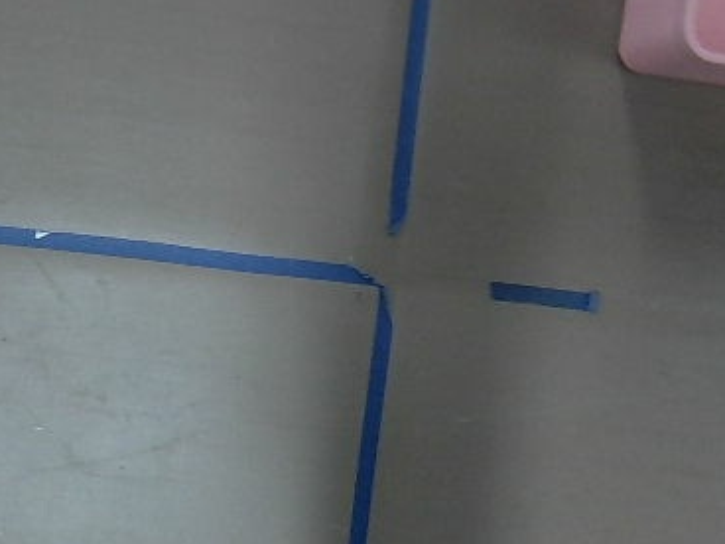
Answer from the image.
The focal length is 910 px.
Q1. Estimate the camera's range to the spot at pixel [456, 272]. Round it.
A1. ~20 inches

Q2. Estimate the camera's range to the spot at pixel [499, 491]. Round it.
A2. ~21 inches

Q3. Estimate the camera's range to the spot at pixel [635, 180]. Round it.
A3. ~20 inches

Q4. Estimate the camera's range to the spot at pixel [712, 140]. Round it.
A4. ~20 inches

